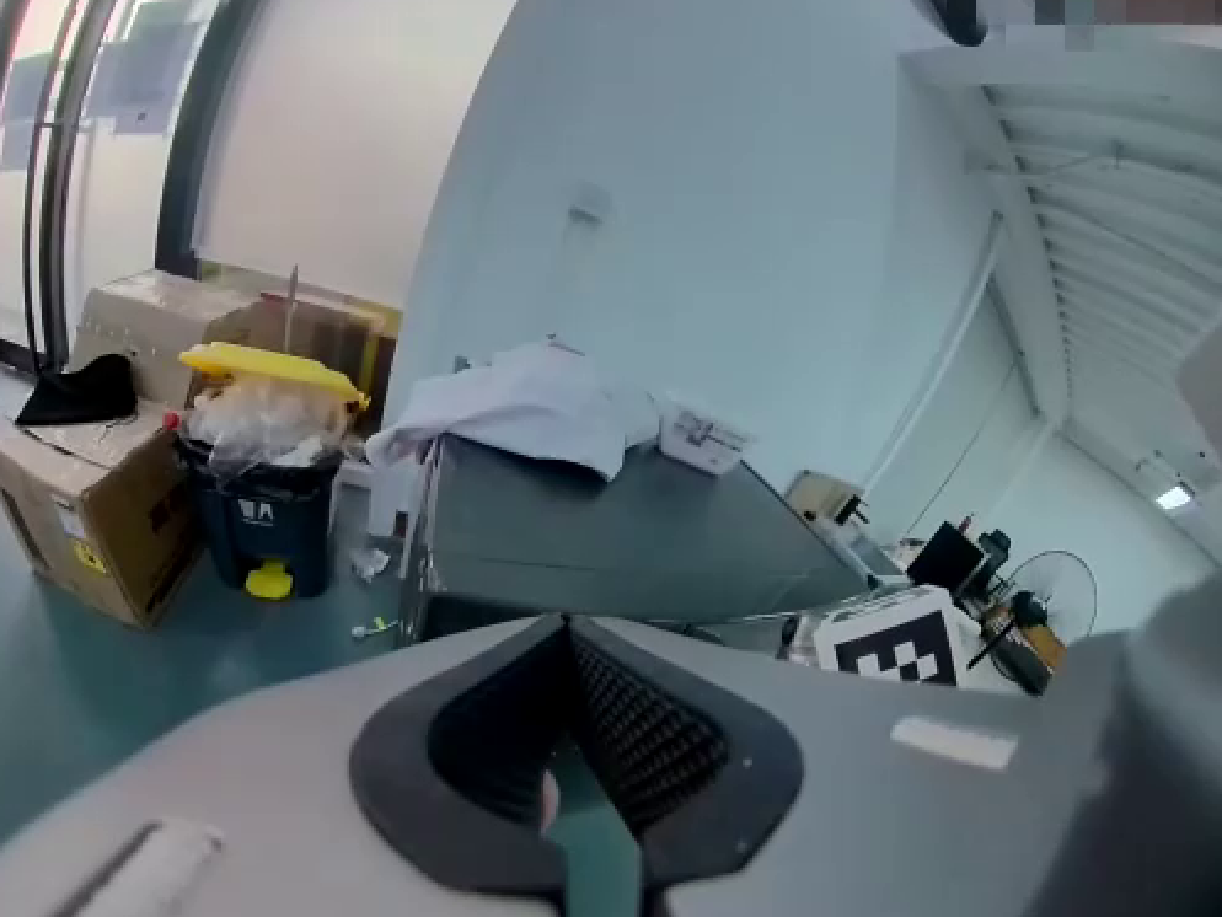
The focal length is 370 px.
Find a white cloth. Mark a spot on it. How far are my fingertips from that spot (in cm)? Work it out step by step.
Where the fingertips would meet: at (586, 619), depth ≈ 11.0 cm
White cloth: at (520, 406), depth ≈ 37.6 cm
Ahead = object depth - fingertip depth = 37.6 - 11.0 = 26.6 cm
Right of the fingertips ≈ -5.0 cm
Down from the fingertips ≈ -9.6 cm
Distance = √(ahead² + right² + down²) = √(26.6² + (-5.0)² + (-9.6)²) = 28.7 cm
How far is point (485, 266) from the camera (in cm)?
84.5
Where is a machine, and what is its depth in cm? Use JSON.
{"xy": [606, 537], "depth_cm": 32.5}
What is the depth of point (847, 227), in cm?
95.5
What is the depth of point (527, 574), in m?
0.255
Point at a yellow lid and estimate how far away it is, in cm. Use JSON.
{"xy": [279, 369], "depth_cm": 58.5}
